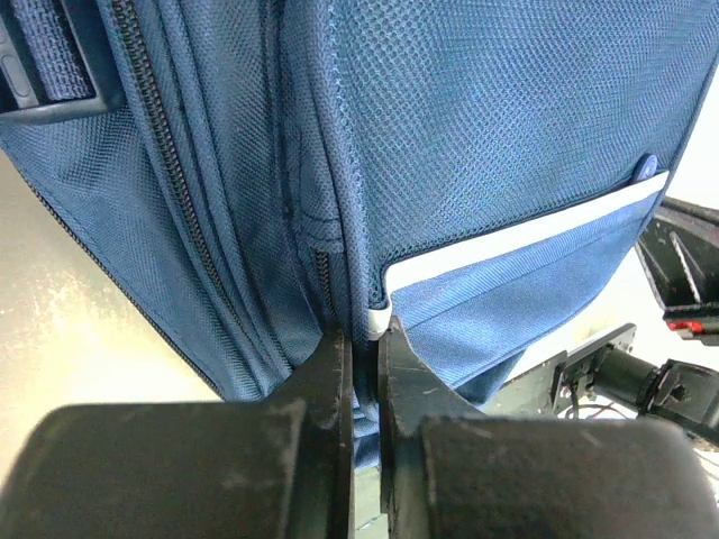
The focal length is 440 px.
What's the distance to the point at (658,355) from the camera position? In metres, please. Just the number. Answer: 0.709
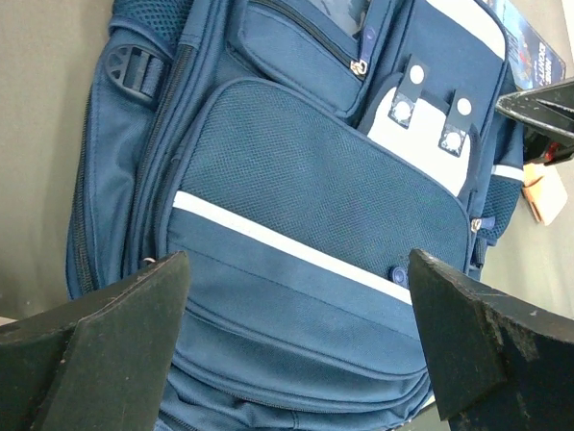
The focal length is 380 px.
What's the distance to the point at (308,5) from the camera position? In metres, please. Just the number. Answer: 0.262
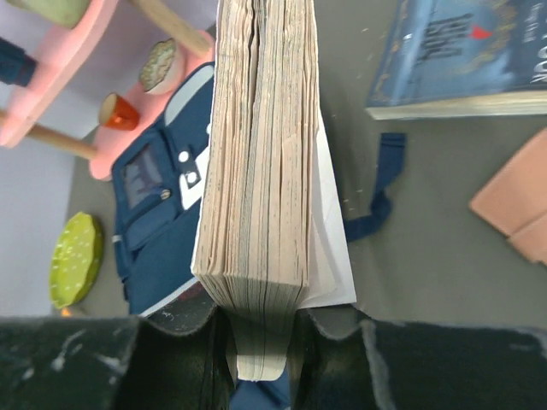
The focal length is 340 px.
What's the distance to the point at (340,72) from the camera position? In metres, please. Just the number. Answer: 0.396
